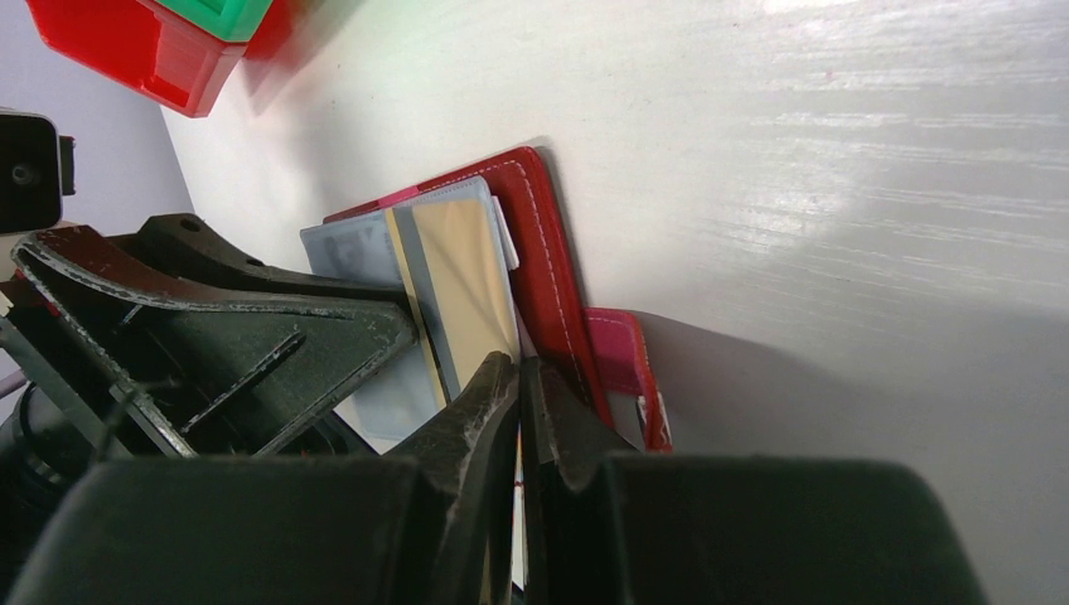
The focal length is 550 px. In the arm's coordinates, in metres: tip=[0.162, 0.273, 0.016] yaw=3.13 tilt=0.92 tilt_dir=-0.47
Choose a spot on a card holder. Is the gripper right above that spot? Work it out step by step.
Card holder: pixel (588, 339)
Where the gripper would land: (521, 366)
Offset right in the picture ≈ 0.019 m
Offset up in the picture ≈ 0.015 m
Picture right, in the arm's axes = (cos(yaw), sin(yaw)) = (cos(3.13), sin(3.13)) = (-1.000, 0.012)
Picture up, in the arm's axes = (-sin(yaw), cos(yaw)) = (-0.012, -1.000)
Move = offset right * picture right + offset up * picture up = 0.019 * (-1.000, 0.012) + 0.015 * (-0.012, -1.000) = (-0.019, -0.015) m
Goal = tip + move = (0.162, 0.273) + (-0.019, -0.015) = (0.143, 0.258) m
Length of the move = sqrt((-0.019)^2 + (-0.015)^2) = 0.024 m
Lined up (within 0.02 m)? 0.024 >= 0.02, so no
